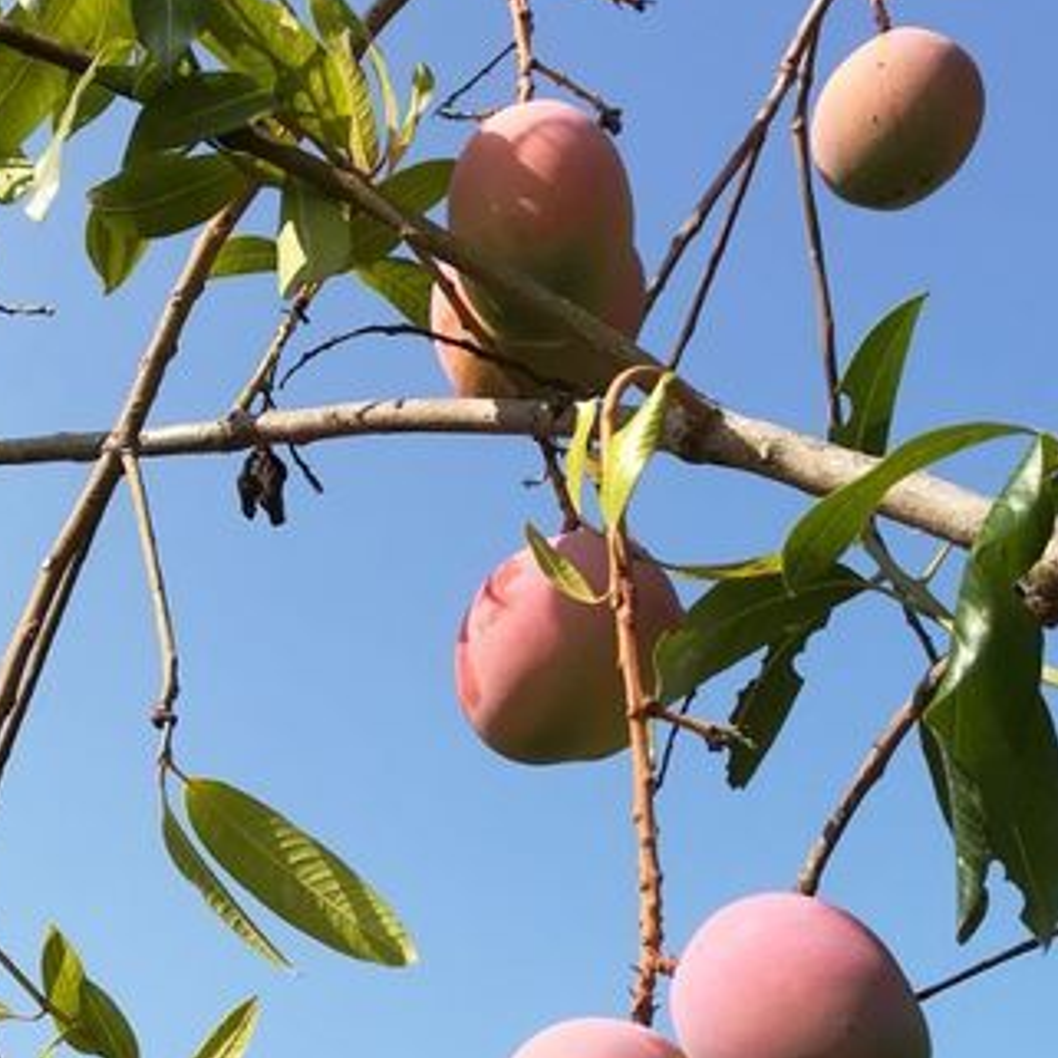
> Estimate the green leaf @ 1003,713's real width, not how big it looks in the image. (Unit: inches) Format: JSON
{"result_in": 1.8}
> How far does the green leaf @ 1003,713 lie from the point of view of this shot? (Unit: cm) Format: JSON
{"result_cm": 143.6}
